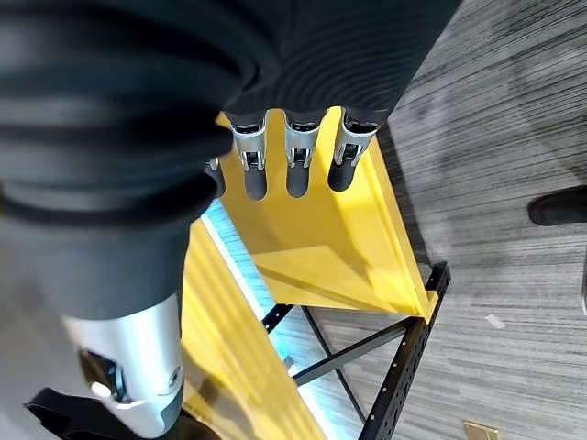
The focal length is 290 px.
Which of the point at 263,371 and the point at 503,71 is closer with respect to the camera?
the point at 263,371

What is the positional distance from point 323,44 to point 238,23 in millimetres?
22

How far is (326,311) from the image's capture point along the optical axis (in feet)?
3.28

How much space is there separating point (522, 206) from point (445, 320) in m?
0.35

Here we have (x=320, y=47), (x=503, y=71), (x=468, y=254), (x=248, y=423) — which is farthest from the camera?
(x=468, y=254)

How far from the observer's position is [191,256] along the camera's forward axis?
0.23 metres

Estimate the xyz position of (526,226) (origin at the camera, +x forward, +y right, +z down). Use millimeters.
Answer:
(552, 472, -13)

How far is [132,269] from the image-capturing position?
58mm

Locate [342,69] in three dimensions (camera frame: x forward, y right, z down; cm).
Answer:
(7.0, 1.5, -4.0)

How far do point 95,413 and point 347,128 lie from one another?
22.7 cm

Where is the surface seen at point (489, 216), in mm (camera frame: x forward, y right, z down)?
(580, 419, -34)

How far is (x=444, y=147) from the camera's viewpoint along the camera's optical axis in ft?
1.85

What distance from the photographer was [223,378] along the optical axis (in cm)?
24.1

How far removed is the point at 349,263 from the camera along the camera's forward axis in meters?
0.59

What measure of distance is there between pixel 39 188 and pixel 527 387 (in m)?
1.01

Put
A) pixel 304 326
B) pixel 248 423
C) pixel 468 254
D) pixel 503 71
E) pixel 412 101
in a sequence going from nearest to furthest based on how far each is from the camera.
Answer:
1. pixel 248 423
2. pixel 503 71
3. pixel 412 101
4. pixel 468 254
5. pixel 304 326

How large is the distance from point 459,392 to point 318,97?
1.06 metres

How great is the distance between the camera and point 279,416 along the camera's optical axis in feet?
0.91

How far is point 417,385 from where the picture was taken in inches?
36.85

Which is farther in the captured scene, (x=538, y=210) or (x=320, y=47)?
(x=538, y=210)

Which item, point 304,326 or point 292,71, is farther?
point 304,326

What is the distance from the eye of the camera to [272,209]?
2.115 ft

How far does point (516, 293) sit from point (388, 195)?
1.310 ft
